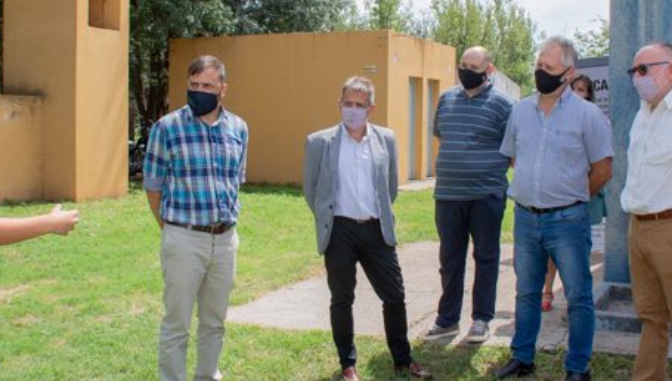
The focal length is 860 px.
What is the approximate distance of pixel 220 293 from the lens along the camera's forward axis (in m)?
4.89

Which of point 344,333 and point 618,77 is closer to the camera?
point 344,333

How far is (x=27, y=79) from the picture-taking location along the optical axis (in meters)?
15.5

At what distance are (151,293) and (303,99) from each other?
1197cm

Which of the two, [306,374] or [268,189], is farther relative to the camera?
[268,189]

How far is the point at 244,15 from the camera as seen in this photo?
2441cm

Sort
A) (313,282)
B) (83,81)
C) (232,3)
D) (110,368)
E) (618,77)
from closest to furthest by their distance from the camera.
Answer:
(110,368), (618,77), (313,282), (83,81), (232,3)

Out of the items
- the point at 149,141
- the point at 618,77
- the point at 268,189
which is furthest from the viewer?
the point at 268,189

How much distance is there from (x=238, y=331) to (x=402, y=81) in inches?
532

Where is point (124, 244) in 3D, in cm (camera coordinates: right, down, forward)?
(-257, 65, 1063)

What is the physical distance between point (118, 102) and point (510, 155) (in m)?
11.8

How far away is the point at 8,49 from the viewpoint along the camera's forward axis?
51.5 ft

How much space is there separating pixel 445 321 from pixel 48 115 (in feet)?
35.9

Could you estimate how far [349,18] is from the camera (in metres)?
34.6

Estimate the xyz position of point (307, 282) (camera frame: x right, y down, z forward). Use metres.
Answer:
(-0.27, 0.89, 8.38)

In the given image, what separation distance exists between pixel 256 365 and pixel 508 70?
1687 inches

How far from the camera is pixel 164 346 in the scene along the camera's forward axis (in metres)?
4.72

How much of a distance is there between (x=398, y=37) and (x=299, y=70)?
2.36m

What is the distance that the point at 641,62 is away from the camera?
4527 mm

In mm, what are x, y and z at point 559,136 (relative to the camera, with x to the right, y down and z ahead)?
(1348, -326, 5176)

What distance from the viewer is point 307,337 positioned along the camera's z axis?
6261 millimetres

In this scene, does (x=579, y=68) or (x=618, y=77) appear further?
(x=579, y=68)

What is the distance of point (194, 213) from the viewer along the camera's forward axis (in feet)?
15.3
